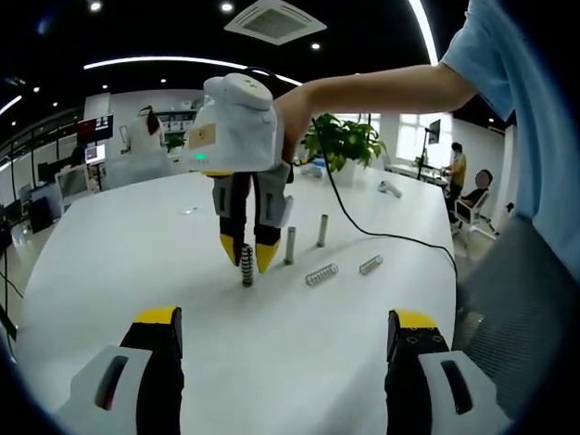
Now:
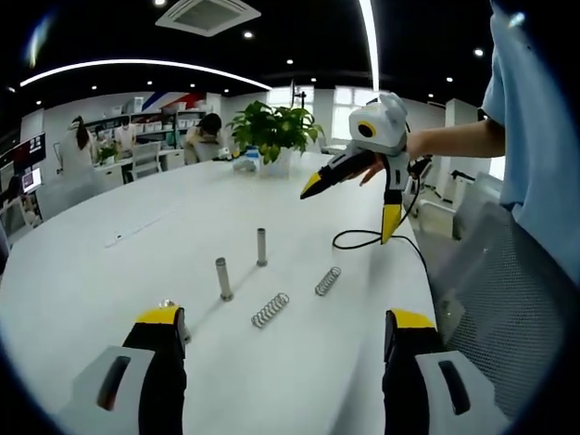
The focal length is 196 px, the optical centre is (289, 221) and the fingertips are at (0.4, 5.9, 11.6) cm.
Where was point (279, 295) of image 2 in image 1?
[331, 265]
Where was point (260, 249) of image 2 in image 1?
[321, 233]
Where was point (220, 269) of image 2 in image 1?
[290, 235]
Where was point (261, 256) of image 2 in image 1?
[321, 238]
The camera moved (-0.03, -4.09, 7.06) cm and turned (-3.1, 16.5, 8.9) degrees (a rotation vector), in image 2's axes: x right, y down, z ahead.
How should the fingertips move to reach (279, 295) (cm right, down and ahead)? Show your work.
Same point in image 1: (331, 265)
Lens distortion: small
Corrected for the turn = (331, 265) rotated by (3.1, -16.5, -8.9) degrees = (279, 251)
Shift in y = 251 - 295 = -44 px
Pixels from centre = 251 - 221 = 30 px
Depth = (focal length * move down - pixels from centre * move ahead) / shift = (196 * (-4.09) - 30 * 7.06) / (-44) = (-801.64 - 211.8) / (-44) = -1013.44 / (-44) = 23.0 cm
Right of the camera ~ -1.2 cm
Down from the camera ~ 9.1 cm
From the fingertips = (right, down, depth) - fingertips = (-1.2, 9.1, 23.0) - (0.4, 5.9, 11.6) = (-1.6, 3.2, 11.4) cm
Between the fingers? no
